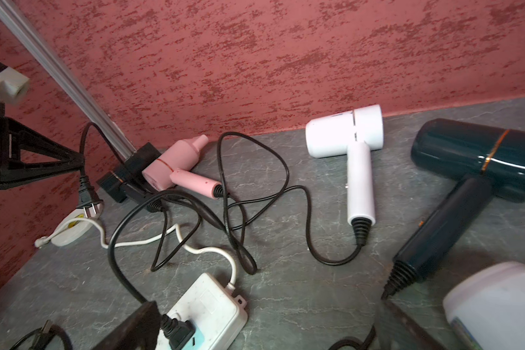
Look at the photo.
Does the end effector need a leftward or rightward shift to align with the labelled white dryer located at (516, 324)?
Right

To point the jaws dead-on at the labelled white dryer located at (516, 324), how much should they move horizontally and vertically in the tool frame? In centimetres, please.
Right by 15.7 cm, down by 4.5 cm

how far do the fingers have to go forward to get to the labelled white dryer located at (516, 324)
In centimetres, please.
2.7 cm

